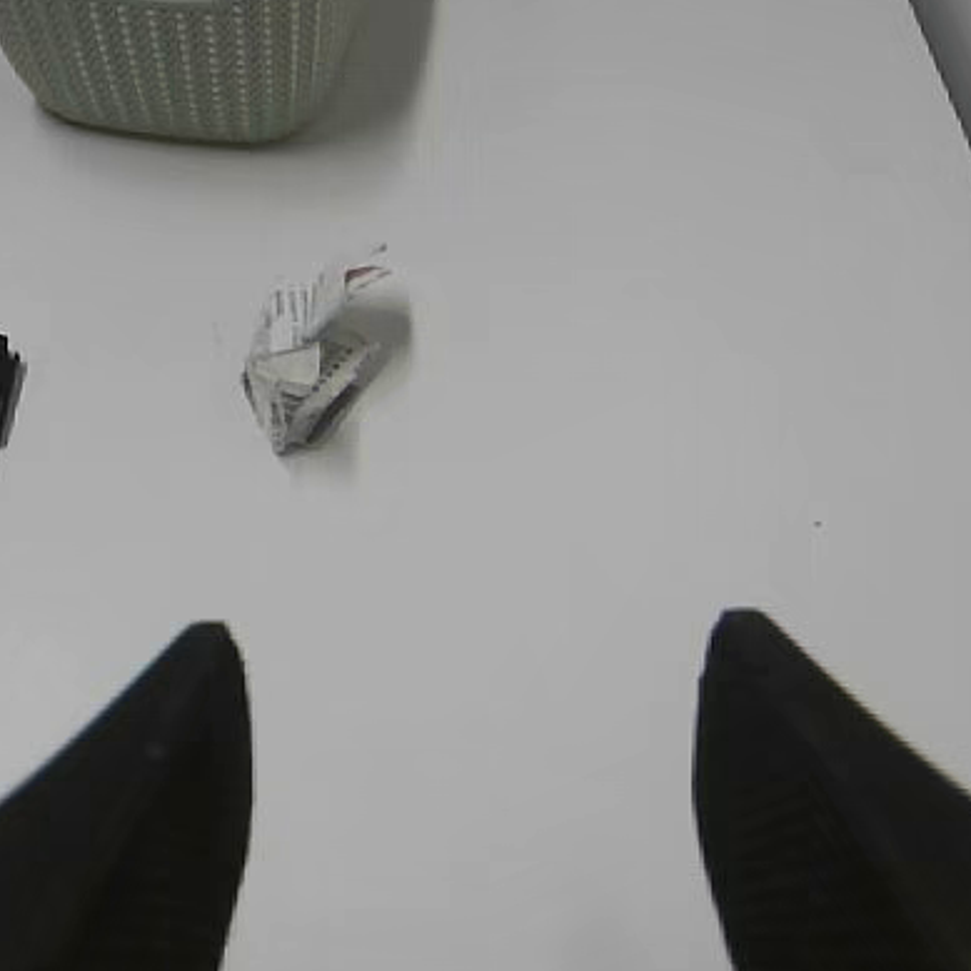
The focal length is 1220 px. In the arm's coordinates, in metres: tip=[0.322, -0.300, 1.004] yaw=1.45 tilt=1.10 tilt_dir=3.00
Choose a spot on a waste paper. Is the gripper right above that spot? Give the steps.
Waste paper: pixel (308, 353)
Where the gripper would land: below the image
Offset right in the image ≈ -0.044 m
Offset up in the image ≈ 0.237 m
Image right, in the arm's axes = (cos(yaw), sin(yaw)) = (cos(1.45), sin(1.45)) = (0.121, 0.993)
Image up, in the arm's axes = (-sin(yaw), cos(yaw)) = (-0.993, 0.121)
Move = offset right * image right + offset up * image up = -0.044 * (0.121, 0.993) + 0.237 * (-0.993, 0.121) = (-0.241, -0.015) m
Target = tip + move = (0.322, -0.300) + (-0.241, -0.015) = (0.081, -0.315) m
Length of the move = sqrt((-0.241)^2 + (-0.015)^2) = 0.241 m
Lined up (within 0.02 m)? 0.241 >= 0.02, so no
